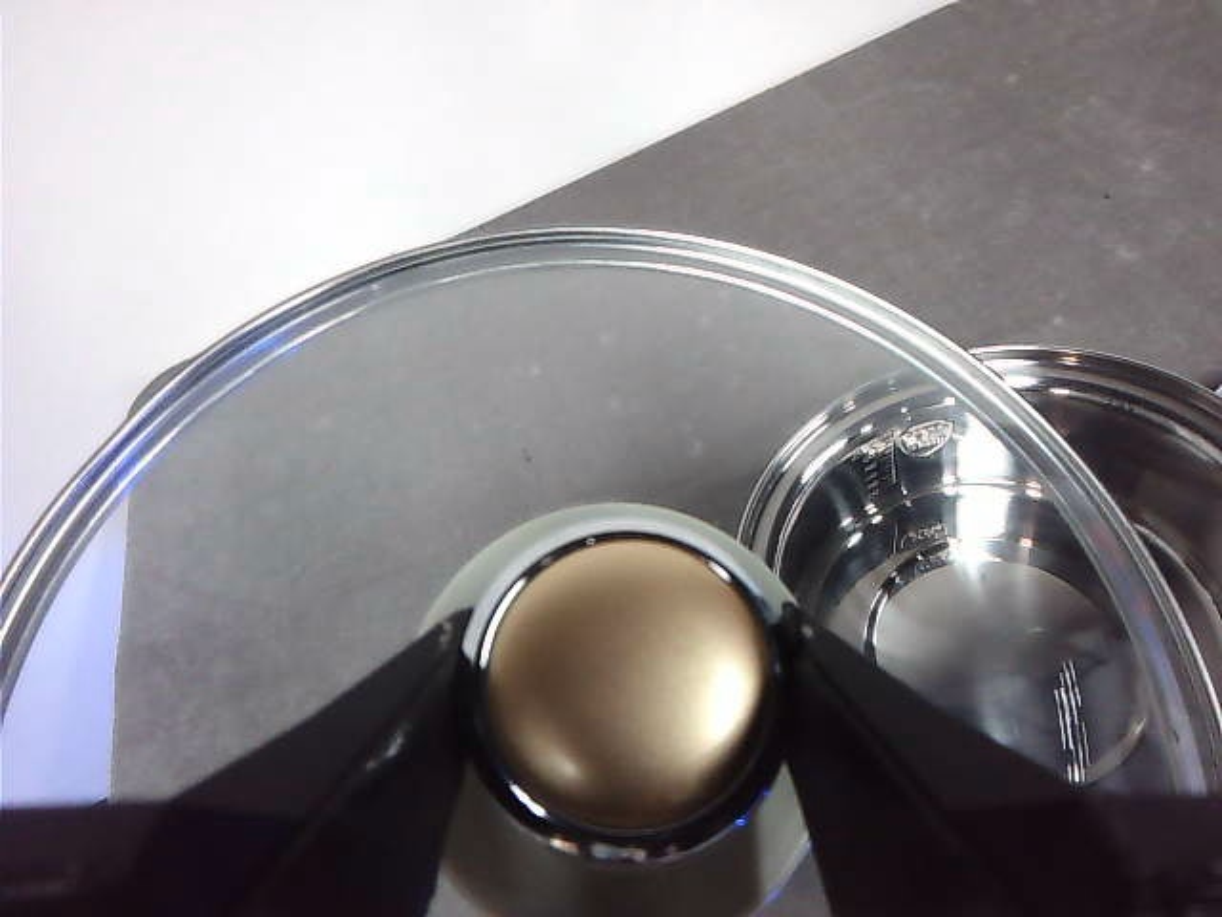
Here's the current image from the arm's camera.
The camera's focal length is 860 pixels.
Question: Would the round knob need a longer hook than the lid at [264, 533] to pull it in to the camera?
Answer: no

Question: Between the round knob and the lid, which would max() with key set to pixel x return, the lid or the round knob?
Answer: the round knob

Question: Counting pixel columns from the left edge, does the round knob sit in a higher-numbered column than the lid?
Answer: yes

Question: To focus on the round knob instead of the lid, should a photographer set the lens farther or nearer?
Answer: nearer

